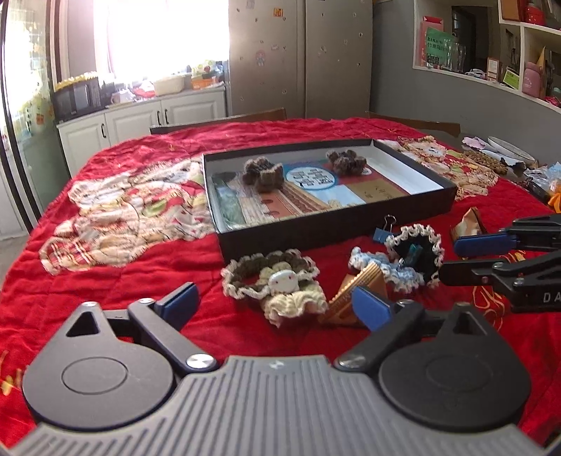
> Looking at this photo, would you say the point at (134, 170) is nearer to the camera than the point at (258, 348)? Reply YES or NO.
NO
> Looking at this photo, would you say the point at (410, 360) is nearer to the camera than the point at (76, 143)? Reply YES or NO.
YES
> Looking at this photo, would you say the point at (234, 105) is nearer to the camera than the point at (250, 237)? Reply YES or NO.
NO
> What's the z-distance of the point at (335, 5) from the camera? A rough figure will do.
around 1.14 m
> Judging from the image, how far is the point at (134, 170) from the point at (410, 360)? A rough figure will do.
around 0.52 m
